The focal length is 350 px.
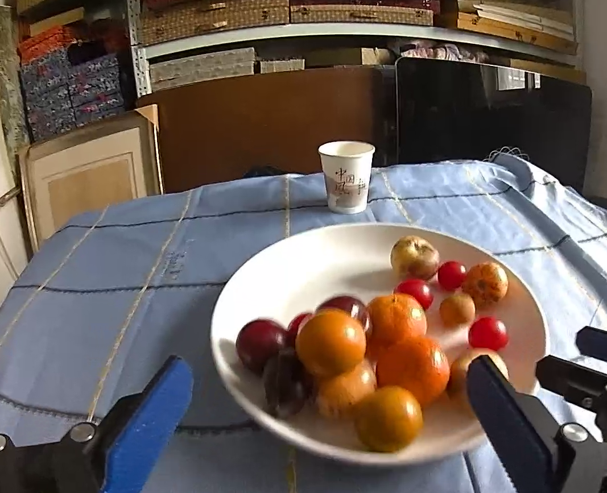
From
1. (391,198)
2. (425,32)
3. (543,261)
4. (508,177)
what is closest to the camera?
(543,261)

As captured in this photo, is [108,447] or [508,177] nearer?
[108,447]

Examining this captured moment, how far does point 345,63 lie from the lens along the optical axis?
1.187 meters

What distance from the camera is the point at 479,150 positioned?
1180 mm

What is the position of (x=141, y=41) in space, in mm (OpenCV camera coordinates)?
(-595, -743, 1013)

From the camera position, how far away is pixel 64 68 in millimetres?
1057

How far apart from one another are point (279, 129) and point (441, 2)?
0.883 meters

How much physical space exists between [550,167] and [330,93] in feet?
3.222

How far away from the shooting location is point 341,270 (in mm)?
339

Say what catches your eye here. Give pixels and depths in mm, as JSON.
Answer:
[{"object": "white plate", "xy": [243, 299], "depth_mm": 282}, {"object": "blue tablecloth", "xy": [106, 289], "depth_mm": 353}]

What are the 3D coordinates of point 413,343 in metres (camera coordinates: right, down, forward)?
(0.066, 0.058, 0.197)

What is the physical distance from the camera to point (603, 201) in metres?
1.139

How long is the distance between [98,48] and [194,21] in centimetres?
52.6

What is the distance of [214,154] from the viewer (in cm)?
121.5

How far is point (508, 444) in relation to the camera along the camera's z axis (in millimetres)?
69

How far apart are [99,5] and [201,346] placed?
1.681 m

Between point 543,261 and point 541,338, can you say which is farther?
point 543,261

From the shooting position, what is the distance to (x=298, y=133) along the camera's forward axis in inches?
47.79
